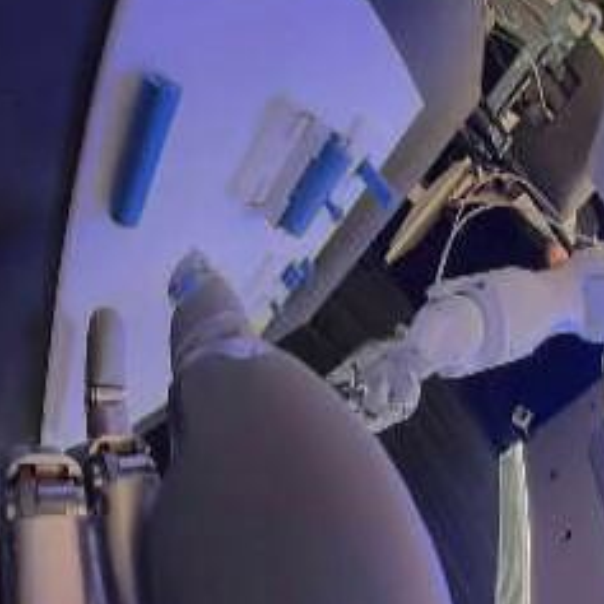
Which is nearer in depth, the point at (x=72, y=373) or the bar @ (x=143, y=149)?
a) the point at (x=72, y=373) b) the bar @ (x=143, y=149)
=> b
Tell me the distance from the camera to the point at (x=11, y=225).
a) 0.194m b) 0.095m
=> b
When you look at this photo, can you tell me which of the two, the point at (x=444, y=296) or the point at (x=169, y=72), is positioned farther away from the camera that took it?
a) the point at (x=169, y=72) b) the point at (x=444, y=296)
=> b
Report the depth value at the point at (x=243, y=291).
a) 0.192m b) 0.346m c) 0.623m d) 0.107m
=> b
